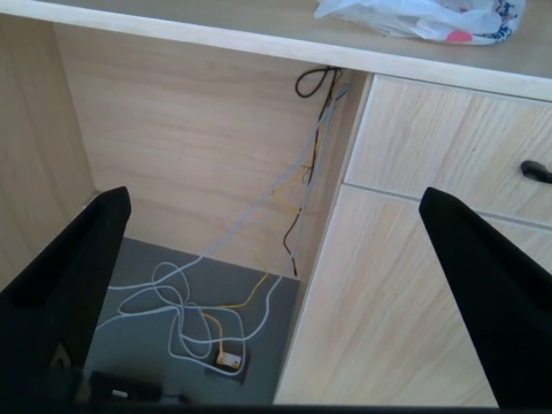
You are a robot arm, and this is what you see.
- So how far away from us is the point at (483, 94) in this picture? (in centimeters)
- 33.7 cm or so.
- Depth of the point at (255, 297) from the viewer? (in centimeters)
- I'd estimate 122.4 cm.
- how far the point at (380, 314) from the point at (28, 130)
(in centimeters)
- It comes to 90.7 cm.
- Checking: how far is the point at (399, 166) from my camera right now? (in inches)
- Its depth is about 15.6 in.
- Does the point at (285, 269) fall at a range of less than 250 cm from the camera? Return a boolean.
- true
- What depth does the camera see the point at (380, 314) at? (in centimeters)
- Maybe 55.7 cm.
